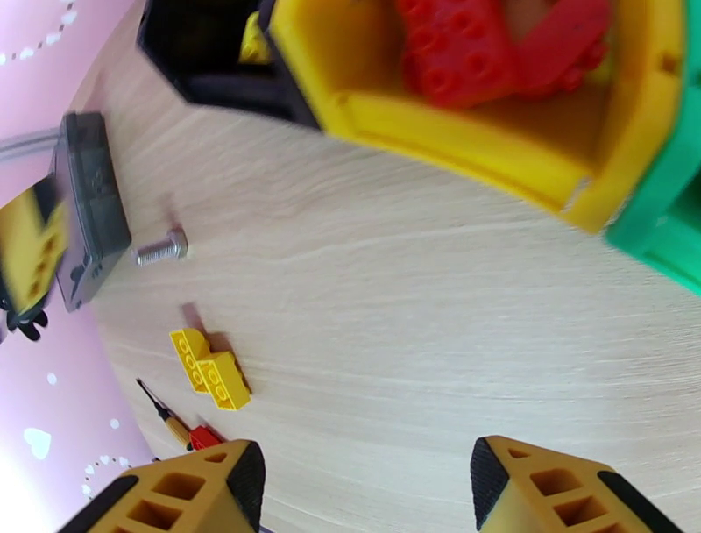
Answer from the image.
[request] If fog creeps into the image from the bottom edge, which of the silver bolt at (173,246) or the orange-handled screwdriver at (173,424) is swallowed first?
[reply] the orange-handled screwdriver
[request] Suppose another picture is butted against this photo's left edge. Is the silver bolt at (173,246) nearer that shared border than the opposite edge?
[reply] yes
